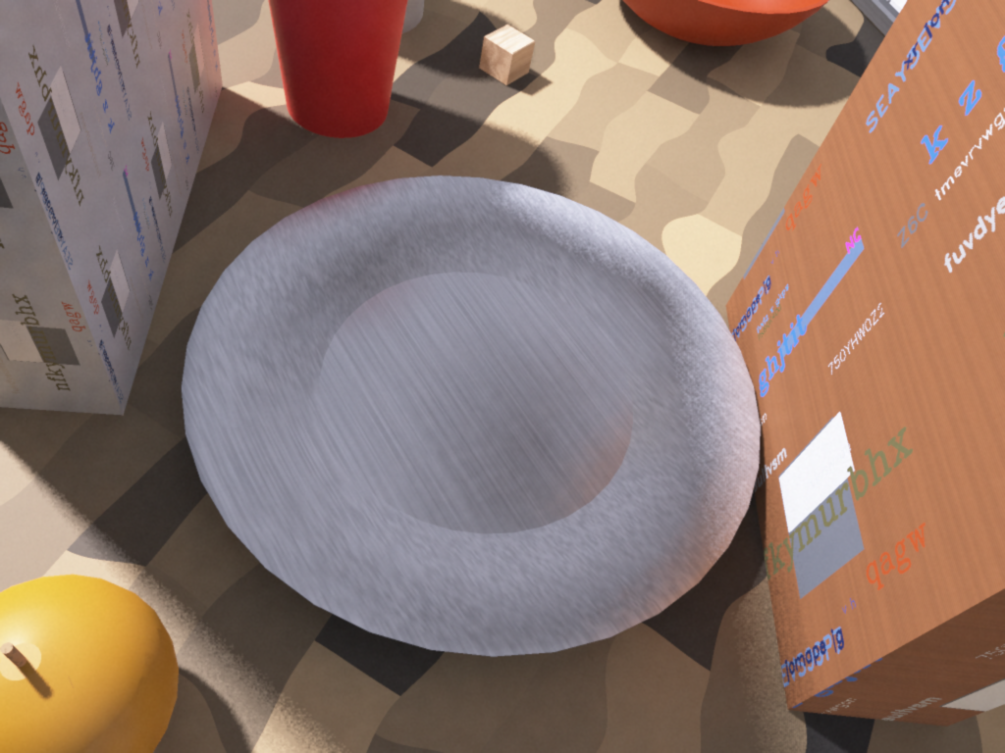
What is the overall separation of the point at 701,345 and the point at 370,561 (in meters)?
0.165

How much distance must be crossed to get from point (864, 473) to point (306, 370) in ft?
0.650

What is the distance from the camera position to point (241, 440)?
0.276 m

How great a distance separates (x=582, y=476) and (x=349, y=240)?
141 mm

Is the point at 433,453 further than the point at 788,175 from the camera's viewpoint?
No

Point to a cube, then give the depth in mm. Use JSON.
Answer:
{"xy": [506, 54], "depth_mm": 435}

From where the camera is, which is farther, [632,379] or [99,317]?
[632,379]

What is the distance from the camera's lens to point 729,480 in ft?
0.974

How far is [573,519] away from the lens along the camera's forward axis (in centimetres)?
29.0

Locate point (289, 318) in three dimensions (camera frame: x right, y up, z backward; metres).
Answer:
(-0.084, 0.023, -0.315)

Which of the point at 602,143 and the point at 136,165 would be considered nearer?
the point at 136,165

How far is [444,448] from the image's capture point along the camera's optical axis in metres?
0.299

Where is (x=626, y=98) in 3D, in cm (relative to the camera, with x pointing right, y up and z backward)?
(7.1, 16.0, -46.1)

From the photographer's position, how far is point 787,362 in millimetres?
302

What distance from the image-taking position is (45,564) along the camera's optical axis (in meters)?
0.255

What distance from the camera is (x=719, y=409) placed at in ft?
1.045

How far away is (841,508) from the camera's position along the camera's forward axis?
0.824 ft

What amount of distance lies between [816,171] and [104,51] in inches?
9.72
